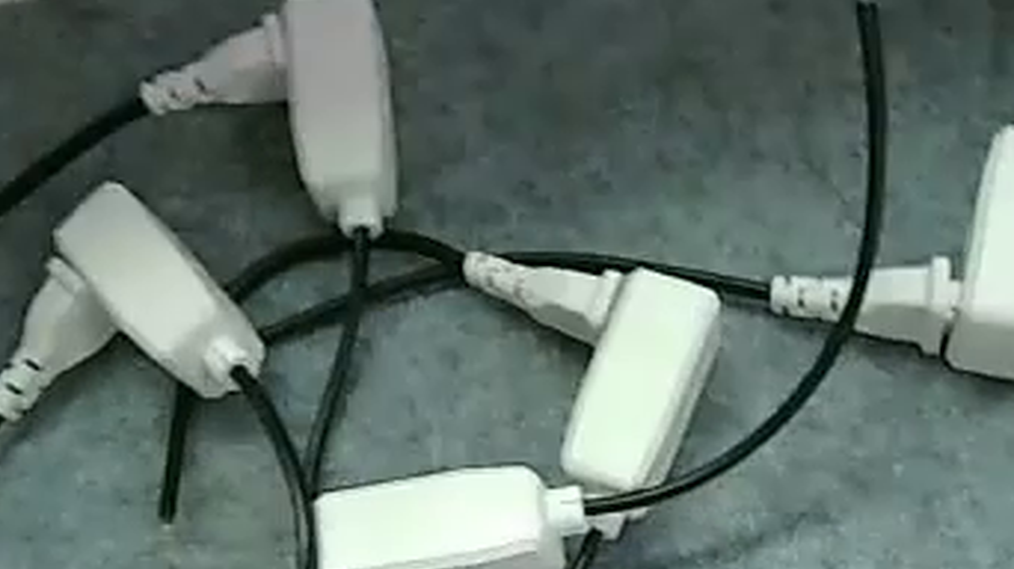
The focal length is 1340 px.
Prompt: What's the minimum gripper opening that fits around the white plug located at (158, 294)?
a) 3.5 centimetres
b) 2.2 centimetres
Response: b)

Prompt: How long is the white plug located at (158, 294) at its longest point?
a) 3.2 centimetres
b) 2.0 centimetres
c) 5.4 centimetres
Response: c)

